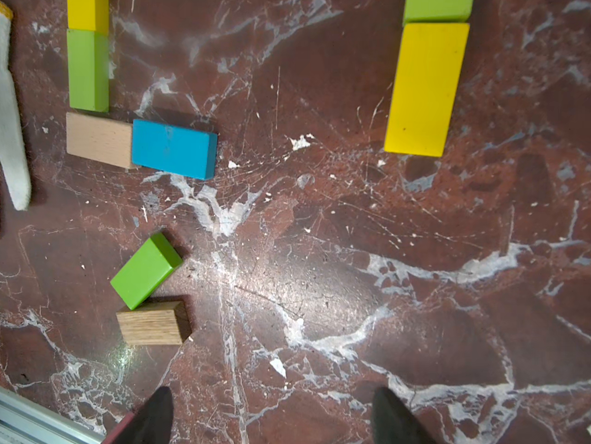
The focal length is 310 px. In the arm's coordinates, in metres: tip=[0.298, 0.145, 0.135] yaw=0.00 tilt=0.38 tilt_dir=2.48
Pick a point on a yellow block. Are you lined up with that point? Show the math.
Yellow block: at (433, 44)
Where the gripper would land: (329, 257)
Error right in the image ≈ 0.049 m
Error up in the image ≈ 0.116 m
Image right, in the arm's axes = (cos(yaw), sin(yaw)) = (cos(0.00), sin(0.00)) = (1.000, 0.000)
Image up, in the arm's axes = (-sin(yaw), cos(yaw)) = (0.000, 1.000)
Move = error right · image right + error up · image up = 0.049 · (1.000, 0.000) + 0.116 · (0.000, 1.000) = (0.049, 0.116) m
Target = tip + move = (0.298, 0.145) + (0.049, 0.116) = (0.347, 0.261) m
Distance to move = √(0.049² + 0.116²) = 0.126 m
Lined up (within 0.02 m)? 0.126 ≥ 0.02, so no
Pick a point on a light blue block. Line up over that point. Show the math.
Light blue block: at (175, 149)
Where the gripper would land: (329, 257)
Error right in the image ≈ -0.106 m
Error up in the image ≈ 0.066 m
Image right, in the arm's axes = (cos(yaw), sin(yaw)) = (cos(0.00), sin(0.00)) = (1.000, 0.000)
Image up, in the arm's axes = (-sin(yaw), cos(yaw)) = (0.000, 1.000)
Move = error right · image right + error up · image up = -0.106 · (1.000, 0.000) + 0.066 · (0.000, 1.000) = (-0.106, 0.066) m
Target = tip + move = (0.298, 0.145) + (-0.106, 0.066) = (0.192, 0.211) m
Distance to move = √((-0.106)² + 0.066²) = 0.125 m
Lined up before moving (within 0.02 m)? 0.125 ≥ 0.02, so no
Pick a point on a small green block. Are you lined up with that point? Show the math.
Small green block: at (85, 44)
Where the gripper would land: (329, 257)
Error right in the image ≈ -0.173 m
Error up in the image ≈ 0.133 m
Image right, in the arm's axes = (cos(yaw), sin(yaw)) = (cos(0.00), sin(0.00)) = (1.000, 0.000)
Image up, in the arm's axes = (-sin(yaw), cos(yaw)) = (0.000, 1.000)
Move = error right · image right + error up · image up = -0.173 · (1.000, 0.000) + 0.133 · (0.000, 1.000) = (-0.173, 0.133) m
Target = tip + move = (0.298, 0.145) + (-0.173, 0.133) = (0.125, 0.278) m
Distance to move = √((-0.173)² + 0.133²) = 0.218 m
Lined up (within 0.02 m)? 0.218 ≥ 0.02, so no
